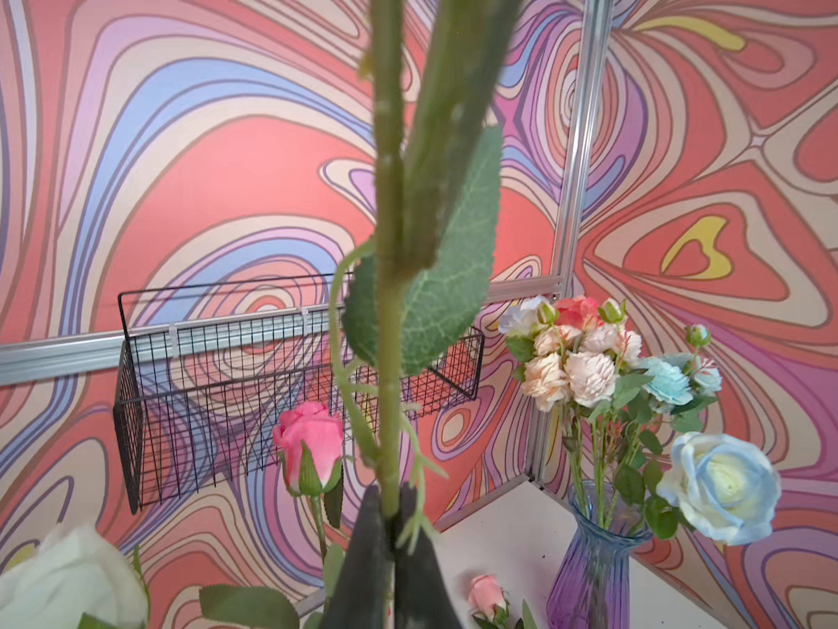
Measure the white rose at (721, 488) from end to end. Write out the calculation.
True size ≈ 8.0 cm
Opposite edges: (705, 534), (739, 439)
Apparent size = √((739 - 705)² + (534 - 439)²) = 101 px
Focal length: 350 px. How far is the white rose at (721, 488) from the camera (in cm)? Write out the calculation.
Distance from the camera = focal length × true size / apparent size = 350 × 8.0 / 101 = 27.7 cm
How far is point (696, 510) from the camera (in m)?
0.296
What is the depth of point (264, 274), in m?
0.471
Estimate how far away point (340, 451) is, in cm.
25.7
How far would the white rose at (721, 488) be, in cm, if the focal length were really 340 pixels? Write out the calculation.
Distance from the camera = focal length × true size / apparent size = 340 × 8.0 / 101 = 26.9 cm
